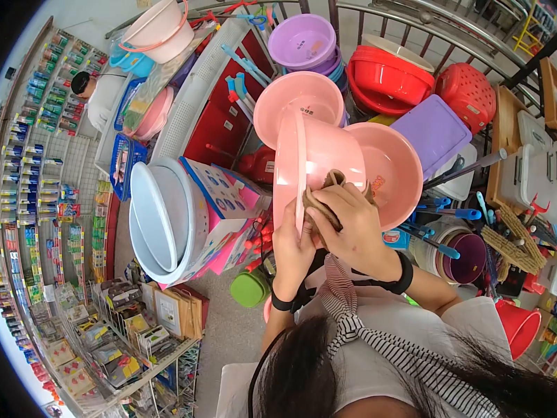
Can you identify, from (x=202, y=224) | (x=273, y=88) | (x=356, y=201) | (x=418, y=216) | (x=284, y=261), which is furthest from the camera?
(x=418, y=216)

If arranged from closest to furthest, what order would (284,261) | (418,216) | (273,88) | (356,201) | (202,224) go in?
(356,201) → (284,261) → (202,224) → (273,88) → (418,216)

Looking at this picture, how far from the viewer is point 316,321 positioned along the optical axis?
0.277 m

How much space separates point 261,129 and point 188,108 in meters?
0.410

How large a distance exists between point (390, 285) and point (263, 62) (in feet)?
4.824

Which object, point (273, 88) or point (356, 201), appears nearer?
point (356, 201)

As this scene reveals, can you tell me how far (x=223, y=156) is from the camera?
1.187m

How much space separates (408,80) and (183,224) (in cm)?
93.8

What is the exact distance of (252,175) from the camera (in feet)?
4.743

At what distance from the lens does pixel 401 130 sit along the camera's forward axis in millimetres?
735

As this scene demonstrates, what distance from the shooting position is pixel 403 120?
717mm

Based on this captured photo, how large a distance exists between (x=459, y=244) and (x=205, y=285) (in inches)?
67.64

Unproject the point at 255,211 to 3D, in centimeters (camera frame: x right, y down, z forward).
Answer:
(-10.3, 1.1, 95.7)

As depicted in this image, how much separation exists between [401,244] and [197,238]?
4.016ft

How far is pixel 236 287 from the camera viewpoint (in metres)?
1.278

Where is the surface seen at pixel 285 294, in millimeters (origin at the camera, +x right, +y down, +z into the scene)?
(9, 134, 316)

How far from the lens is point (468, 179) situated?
74.4cm

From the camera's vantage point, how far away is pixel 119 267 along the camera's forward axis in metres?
2.073

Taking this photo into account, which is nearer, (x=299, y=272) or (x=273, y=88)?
(x=299, y=272)

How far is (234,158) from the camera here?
1379mm

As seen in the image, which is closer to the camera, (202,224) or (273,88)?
(202,224)

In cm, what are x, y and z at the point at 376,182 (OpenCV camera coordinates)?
(34.8, -9.6, 70.0)

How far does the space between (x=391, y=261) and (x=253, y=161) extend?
1291 millimetres
